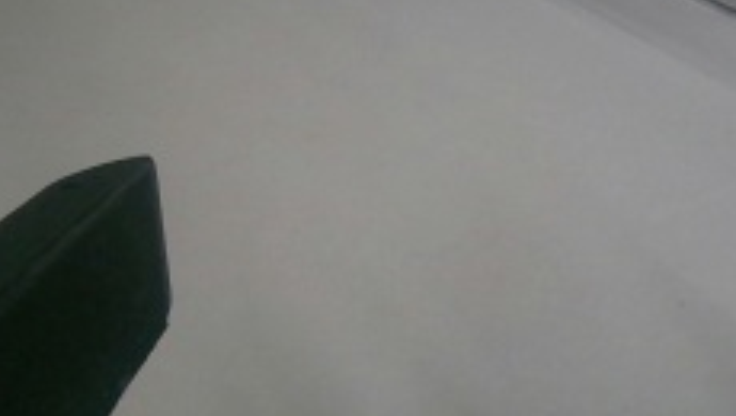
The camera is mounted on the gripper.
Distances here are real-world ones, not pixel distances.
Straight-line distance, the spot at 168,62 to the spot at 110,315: seventeen centimetres.
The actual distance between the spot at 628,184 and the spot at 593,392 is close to six centimetres.
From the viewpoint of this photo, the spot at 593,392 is fourteen centimetres away.
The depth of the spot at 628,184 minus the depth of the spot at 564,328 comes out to three centimetres.
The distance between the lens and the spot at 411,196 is eighteen centimetres.
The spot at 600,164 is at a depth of nineteen centimetres.
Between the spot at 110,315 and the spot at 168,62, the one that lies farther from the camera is the spot at 168,62.
